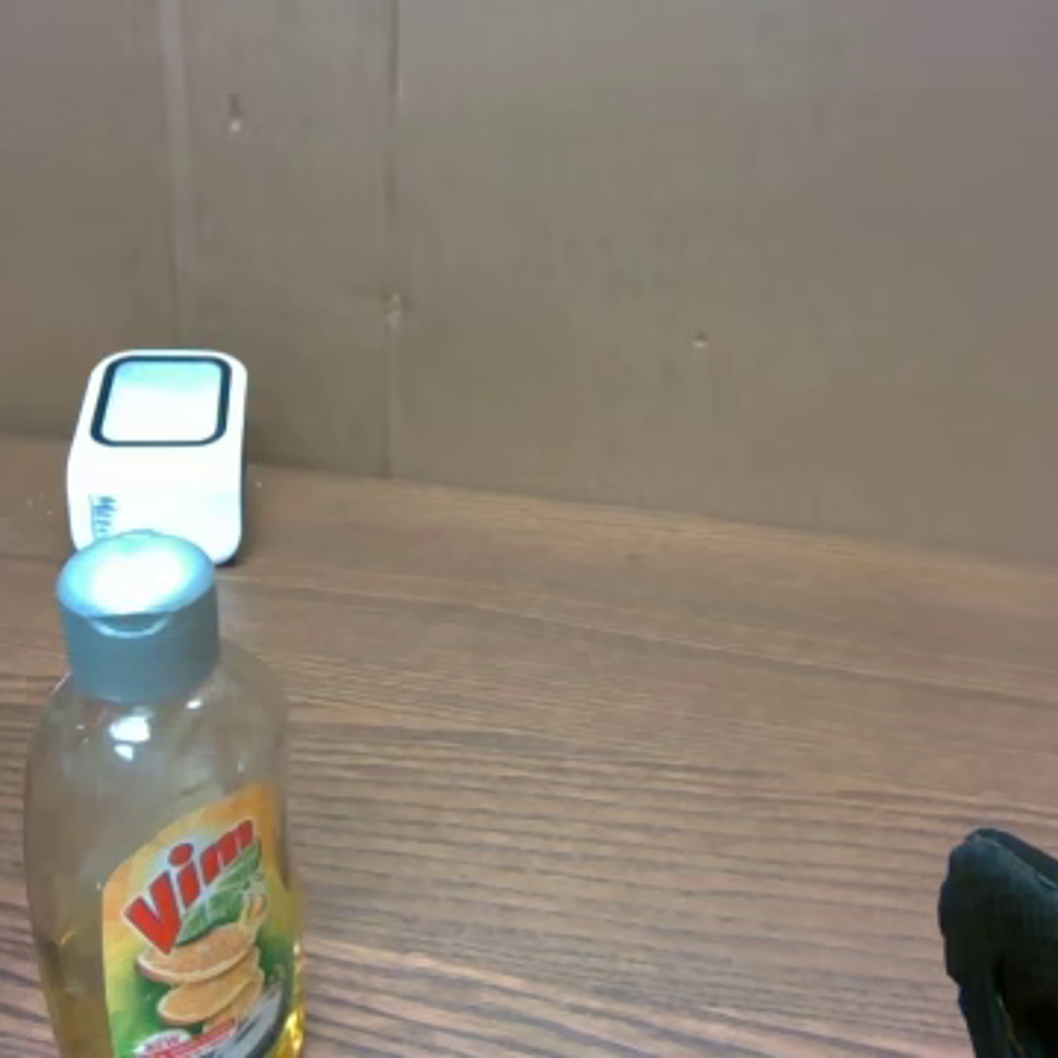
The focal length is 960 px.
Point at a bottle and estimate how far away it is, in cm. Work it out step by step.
Pixel: (160, 877)
Endpoints: (29, 805), (284, 790)
Size in pixels = sqrt((284 - 29)**2 + (805 - 790)**2) = 255 px
True size ~ 5.5 cm
Distance = focal length * true size / size in pixels = 960 * 5.5 / 255 = 20.7 cm
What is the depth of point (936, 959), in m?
0.32
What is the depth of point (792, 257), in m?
0.55
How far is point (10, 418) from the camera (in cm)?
69.6
